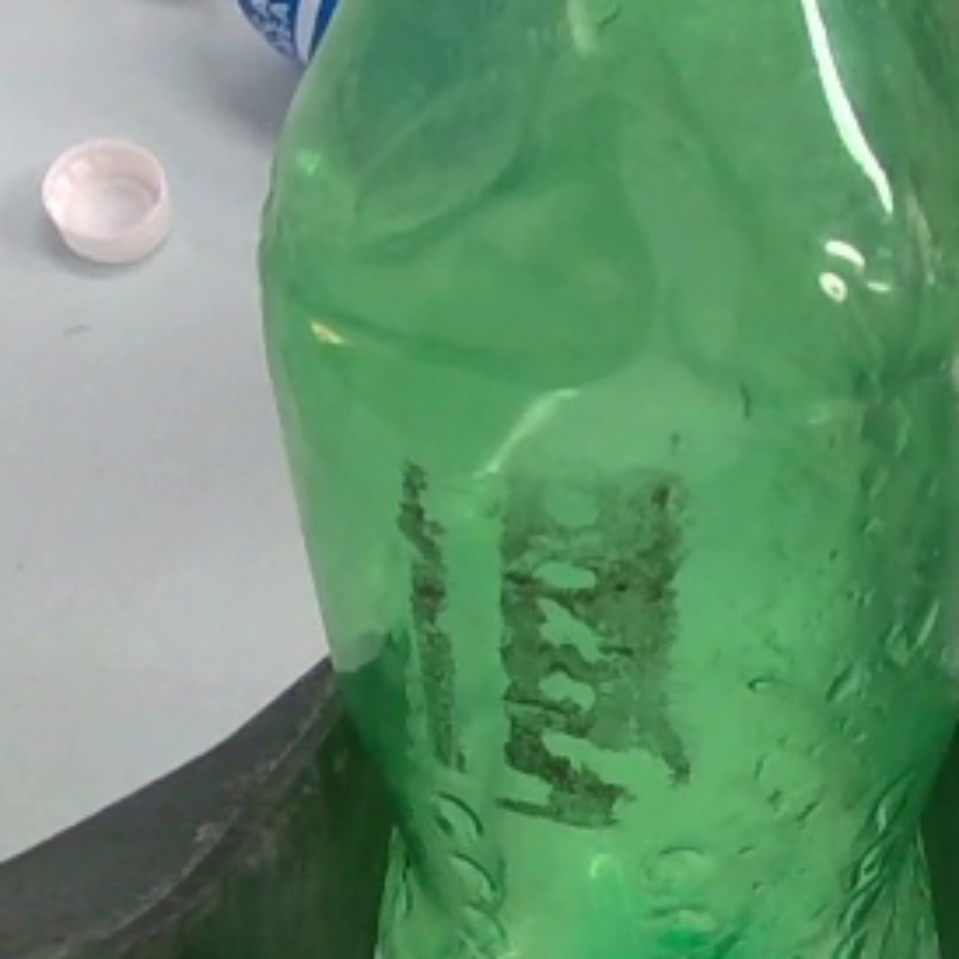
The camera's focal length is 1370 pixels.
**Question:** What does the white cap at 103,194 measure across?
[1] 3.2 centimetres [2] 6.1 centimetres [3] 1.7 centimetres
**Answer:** [1]

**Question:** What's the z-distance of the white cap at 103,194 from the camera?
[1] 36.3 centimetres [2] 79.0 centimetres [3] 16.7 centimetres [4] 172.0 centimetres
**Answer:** [1]

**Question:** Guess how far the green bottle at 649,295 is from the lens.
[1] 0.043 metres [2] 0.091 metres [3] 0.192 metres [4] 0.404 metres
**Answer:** [2]

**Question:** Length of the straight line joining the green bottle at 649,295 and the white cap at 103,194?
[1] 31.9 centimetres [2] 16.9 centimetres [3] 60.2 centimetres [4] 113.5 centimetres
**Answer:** [1]

